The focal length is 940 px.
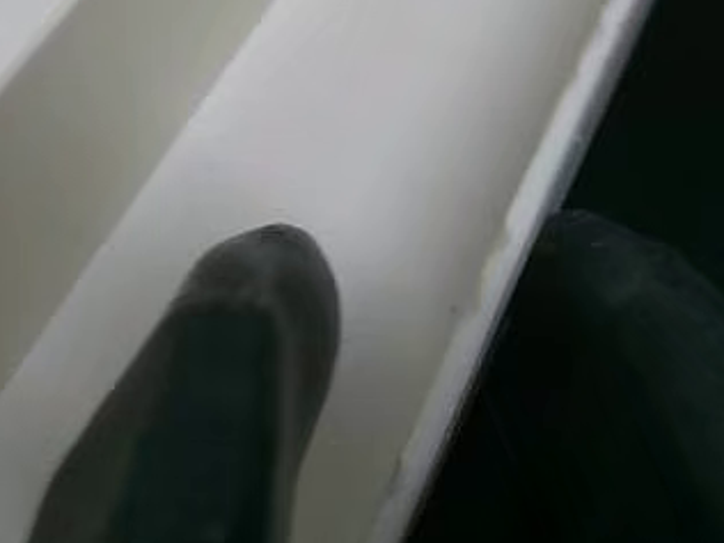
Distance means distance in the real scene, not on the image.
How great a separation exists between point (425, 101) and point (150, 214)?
4.4 cm

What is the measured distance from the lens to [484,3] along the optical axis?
0.489ft

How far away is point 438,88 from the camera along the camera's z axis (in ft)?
0.461

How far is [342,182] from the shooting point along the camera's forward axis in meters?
0.136

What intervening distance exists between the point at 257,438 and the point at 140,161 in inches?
3.13

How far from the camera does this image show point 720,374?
0.065 meters

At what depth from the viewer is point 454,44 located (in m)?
0.145

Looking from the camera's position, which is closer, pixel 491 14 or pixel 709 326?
pixel 709 326

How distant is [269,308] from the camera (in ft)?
0.232

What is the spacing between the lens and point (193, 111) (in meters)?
0.140

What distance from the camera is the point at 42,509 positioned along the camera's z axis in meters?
0.068

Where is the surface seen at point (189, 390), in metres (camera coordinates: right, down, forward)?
(-0.012, 0.008, 0.065)

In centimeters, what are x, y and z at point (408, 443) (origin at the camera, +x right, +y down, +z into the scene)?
(0.4, 1.4, 8.0)

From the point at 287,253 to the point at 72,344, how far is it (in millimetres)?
51

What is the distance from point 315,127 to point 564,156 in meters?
0.054

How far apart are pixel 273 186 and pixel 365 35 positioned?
0.031 m

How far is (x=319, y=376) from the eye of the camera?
3.13 inches

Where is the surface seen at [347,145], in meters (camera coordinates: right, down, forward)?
(-0.002, -0.019, 0.139)
